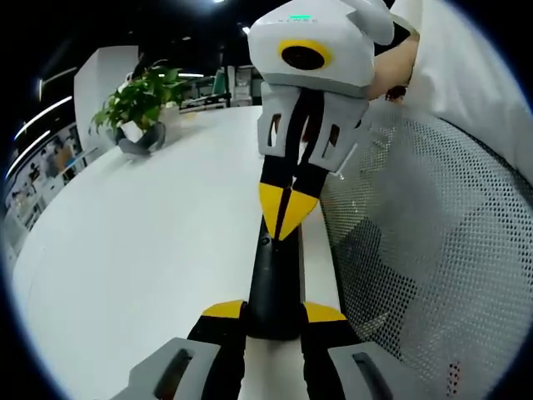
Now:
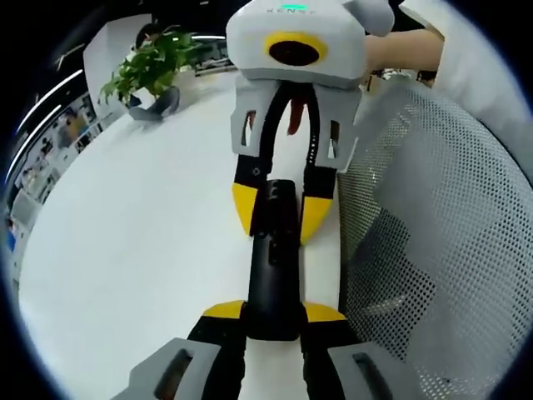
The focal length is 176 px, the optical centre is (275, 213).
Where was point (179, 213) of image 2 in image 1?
[173, 233]
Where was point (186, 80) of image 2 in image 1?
[170, 116]
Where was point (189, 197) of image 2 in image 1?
[182, 218]
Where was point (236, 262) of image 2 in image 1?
[232, 270]
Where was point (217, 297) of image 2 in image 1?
[216, 304]
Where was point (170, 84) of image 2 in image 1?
[156, 119]
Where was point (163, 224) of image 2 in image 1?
[158, 243]
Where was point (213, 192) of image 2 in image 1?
[205, 213]
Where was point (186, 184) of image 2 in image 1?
[178, 208]
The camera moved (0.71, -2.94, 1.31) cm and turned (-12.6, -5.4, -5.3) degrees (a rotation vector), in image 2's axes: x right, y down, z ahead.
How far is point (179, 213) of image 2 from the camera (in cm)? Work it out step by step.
Match in image 1: (173, 233)
Lens distortion: too large to triangulate
Depth by eye ≈ 18.1 cm
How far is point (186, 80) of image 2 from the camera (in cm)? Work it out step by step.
Match in image 1: (170, 116)
Lens distortion: too large to triangulate
Depth by eye ≈ 38.6 cm
